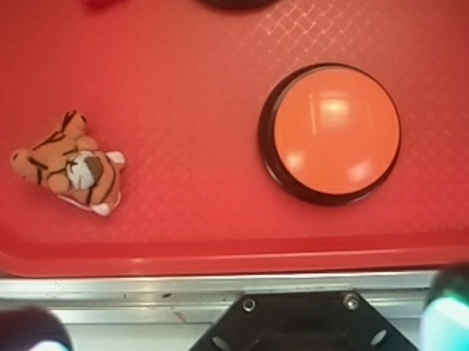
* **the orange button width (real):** 7.8 centimeters
